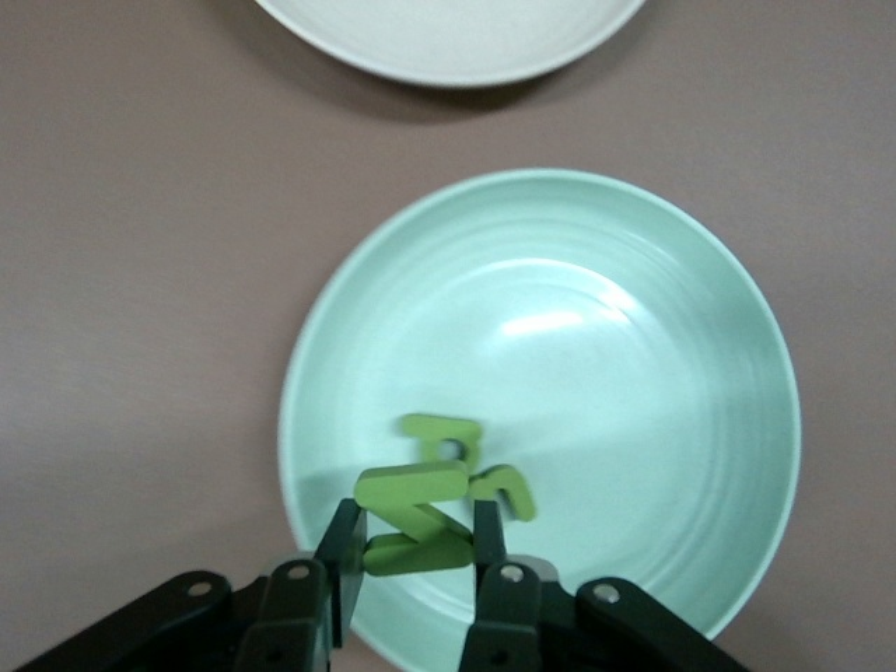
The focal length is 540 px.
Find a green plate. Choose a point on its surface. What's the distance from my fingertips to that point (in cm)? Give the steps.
Where the fingertips would meet: pixel (418, 547), depth ≈ 16.4 cm
Green plate: pixel (552, 307), depth ≈ 22.4 cm
Forward = object depth - fingertip depth = 22.4 - 16.4 = 6.0 cm
Right of the fingertips ≈ 5.2 cm
Down from the fingertips ≈ -7.7 cm
Straight-line distance = √(forward² + right² + down²) = √(6.0² + 5.2² + (-7.7)²) = 11.1 cm
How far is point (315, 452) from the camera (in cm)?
19.7
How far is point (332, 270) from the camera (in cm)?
21.8
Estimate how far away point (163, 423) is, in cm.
20.8
